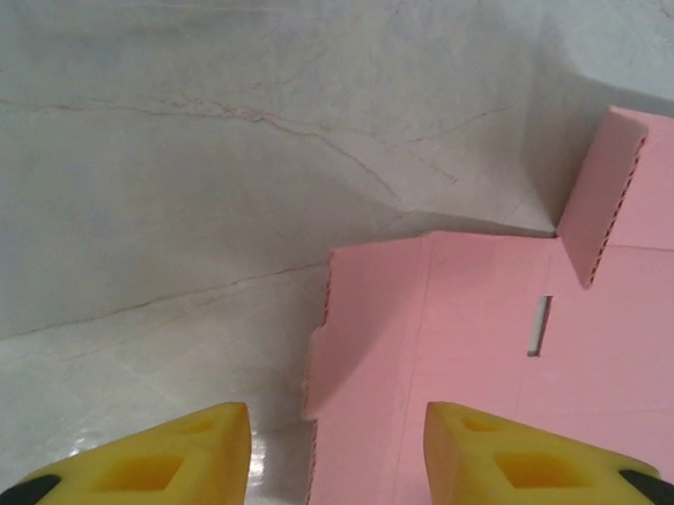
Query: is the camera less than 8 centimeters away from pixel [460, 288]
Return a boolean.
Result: False
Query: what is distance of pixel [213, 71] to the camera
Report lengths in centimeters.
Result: 10.4 centimeters
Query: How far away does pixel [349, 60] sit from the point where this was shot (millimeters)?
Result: 112 millimeters
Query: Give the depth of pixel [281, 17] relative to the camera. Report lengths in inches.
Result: 4.2 inches
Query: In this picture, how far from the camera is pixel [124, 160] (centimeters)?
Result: 10.3 centimeters
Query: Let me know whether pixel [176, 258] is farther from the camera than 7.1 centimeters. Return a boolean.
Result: True
